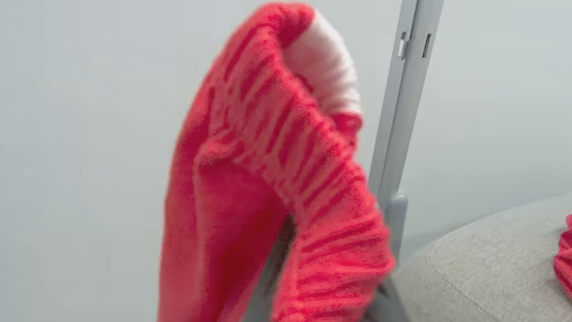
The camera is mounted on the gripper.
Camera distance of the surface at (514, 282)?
44.0 cm
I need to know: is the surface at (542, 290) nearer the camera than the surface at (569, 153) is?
yes
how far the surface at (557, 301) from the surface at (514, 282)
3.9 cm
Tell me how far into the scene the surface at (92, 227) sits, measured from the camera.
55.8 cm
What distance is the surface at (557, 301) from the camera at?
41.2 cm
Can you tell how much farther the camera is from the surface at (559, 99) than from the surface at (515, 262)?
51.5 cm
